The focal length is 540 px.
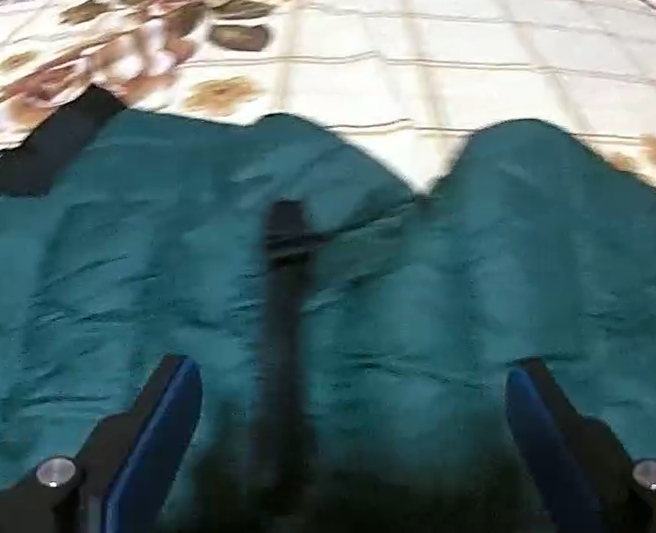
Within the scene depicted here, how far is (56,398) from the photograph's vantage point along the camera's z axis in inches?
6.48

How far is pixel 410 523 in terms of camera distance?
0.146 meters

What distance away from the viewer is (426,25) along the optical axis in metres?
0.442

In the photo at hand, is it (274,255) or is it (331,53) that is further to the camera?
(331,53)

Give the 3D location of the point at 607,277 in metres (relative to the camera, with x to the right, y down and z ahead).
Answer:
(0.105, 0.006, 0.183)

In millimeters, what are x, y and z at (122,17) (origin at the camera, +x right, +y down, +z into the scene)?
(-206, -242, 461)

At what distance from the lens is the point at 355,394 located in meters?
0.163

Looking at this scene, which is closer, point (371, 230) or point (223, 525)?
point (223, 525)

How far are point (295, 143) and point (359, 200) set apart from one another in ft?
0.147

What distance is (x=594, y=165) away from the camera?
0.209m

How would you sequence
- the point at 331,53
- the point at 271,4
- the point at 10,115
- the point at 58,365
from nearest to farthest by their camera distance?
the point at 58,365 < the point at 10,115 < the point at 331,53 < the point at 271,4

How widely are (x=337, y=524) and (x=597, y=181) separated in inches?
6.60

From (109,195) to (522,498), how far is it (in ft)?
0.707

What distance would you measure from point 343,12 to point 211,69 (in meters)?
0.152

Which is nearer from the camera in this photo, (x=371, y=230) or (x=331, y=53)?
(x=371, y=230)

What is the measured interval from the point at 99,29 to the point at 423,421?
1.540 ft

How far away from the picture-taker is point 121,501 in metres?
0.073

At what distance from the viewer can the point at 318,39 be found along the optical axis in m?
0.415

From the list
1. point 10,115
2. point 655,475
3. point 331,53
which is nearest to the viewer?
point 655,475

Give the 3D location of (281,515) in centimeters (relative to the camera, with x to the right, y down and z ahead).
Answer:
(-1.5, 7.5, 14.9)

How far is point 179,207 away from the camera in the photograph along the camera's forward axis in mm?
232

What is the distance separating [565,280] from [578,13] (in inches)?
18.12

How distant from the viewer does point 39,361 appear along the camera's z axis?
17.4 centimetres
